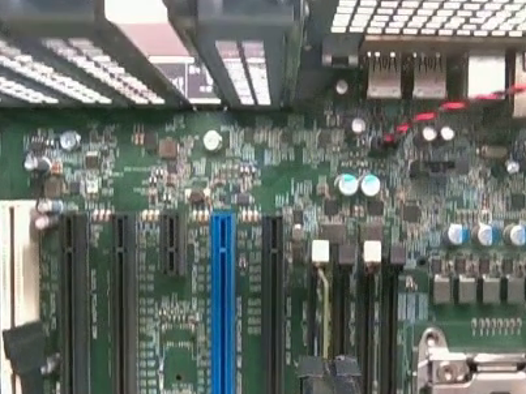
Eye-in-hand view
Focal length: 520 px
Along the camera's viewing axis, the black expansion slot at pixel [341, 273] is 0.212 m out.
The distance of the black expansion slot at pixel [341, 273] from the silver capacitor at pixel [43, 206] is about 0.121 m.
